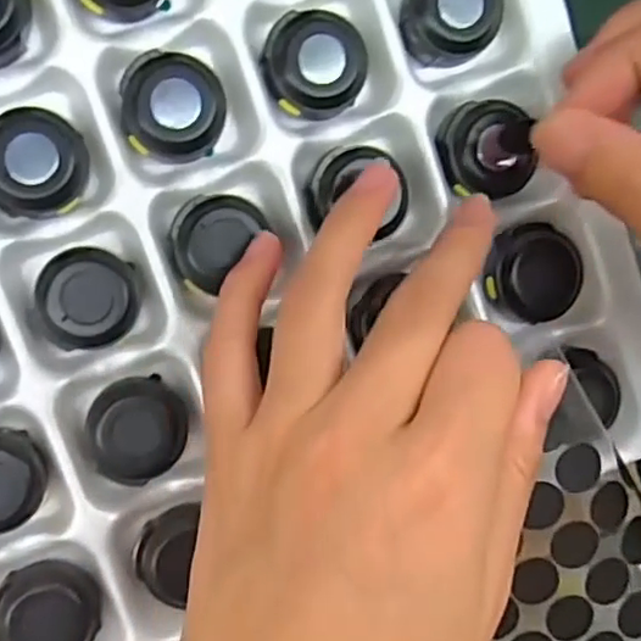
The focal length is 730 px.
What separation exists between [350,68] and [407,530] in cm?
13.6

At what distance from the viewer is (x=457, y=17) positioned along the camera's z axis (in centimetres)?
22.8

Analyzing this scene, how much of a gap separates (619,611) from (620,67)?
0.15m

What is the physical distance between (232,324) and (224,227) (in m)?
0.04

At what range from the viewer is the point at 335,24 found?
222 millimetres

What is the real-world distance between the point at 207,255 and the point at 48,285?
4.7 cm

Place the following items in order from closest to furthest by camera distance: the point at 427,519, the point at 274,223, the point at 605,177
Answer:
1. the point at 427,519
2. the point at 605,177
3. the point at 274,223

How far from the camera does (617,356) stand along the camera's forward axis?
249 millimetres

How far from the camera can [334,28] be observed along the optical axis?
0.727 ft

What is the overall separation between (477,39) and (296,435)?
13.8cm

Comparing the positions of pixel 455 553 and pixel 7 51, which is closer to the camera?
pixel 455 553

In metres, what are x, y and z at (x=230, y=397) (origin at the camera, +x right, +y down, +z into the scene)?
(-0.023, 0.020, 0.187)

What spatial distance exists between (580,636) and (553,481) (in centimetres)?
4.8

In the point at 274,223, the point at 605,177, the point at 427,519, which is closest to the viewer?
the point at 427,519

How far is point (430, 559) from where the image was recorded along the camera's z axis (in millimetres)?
157

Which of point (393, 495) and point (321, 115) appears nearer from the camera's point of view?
point (393, 495)

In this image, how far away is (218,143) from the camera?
225mm

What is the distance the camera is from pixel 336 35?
0.22 meters

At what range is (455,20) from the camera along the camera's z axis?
0.23 m

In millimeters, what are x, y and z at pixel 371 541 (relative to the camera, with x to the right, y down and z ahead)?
(11, 47, 156)

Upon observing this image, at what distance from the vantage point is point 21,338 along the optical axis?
20.4 centimetres

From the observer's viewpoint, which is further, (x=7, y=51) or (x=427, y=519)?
(x=7, y=51)

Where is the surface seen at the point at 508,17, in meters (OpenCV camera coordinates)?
(0.058, -0.094, 0.238)
